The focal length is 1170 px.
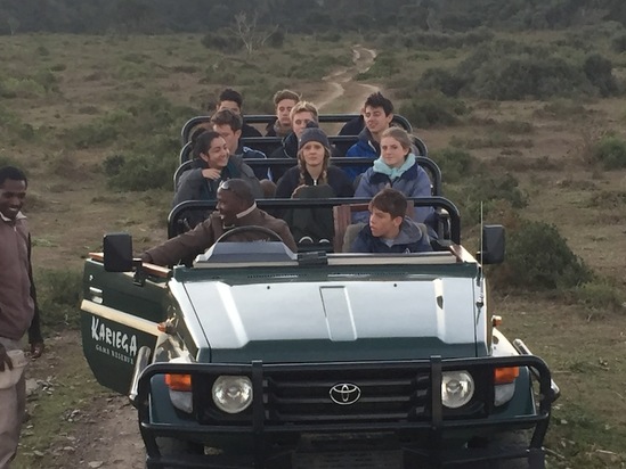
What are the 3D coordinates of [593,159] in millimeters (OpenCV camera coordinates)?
(4493, -1196, 18772)

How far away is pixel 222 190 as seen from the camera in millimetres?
5488

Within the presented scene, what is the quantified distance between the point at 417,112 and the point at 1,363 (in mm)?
21246

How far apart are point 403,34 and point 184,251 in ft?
204

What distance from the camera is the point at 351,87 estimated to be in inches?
1433

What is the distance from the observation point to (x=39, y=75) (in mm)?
37550

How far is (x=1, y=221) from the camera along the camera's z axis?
5.34 metres

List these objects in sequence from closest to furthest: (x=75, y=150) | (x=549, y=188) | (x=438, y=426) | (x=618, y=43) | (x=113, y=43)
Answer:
(x=438, y=426)
(x=549, y=188)
(x=75, y=150)
(x=618, y=43)
(x=113, y=43)

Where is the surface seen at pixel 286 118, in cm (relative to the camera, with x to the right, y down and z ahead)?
(-21, -95, 959)

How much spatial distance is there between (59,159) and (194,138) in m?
11.0

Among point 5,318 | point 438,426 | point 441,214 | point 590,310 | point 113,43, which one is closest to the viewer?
point 438,426

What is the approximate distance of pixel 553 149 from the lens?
21131 millimetres

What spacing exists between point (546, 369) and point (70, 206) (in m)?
12.2

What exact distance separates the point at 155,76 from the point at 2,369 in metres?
36.8

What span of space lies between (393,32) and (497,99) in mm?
39425

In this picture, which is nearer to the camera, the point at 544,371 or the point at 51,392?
the point at 544,371

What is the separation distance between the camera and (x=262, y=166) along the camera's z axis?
8109 millimetres

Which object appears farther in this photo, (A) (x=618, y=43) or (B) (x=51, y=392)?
(A) (x=618, y=43)

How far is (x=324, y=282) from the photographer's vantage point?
190 inches

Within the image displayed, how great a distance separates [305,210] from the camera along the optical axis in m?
6.48

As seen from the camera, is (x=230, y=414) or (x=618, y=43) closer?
(x=230, y=414)

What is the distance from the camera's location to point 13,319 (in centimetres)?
540

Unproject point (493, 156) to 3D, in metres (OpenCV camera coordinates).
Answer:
(3.14, -1.36, 20.41)
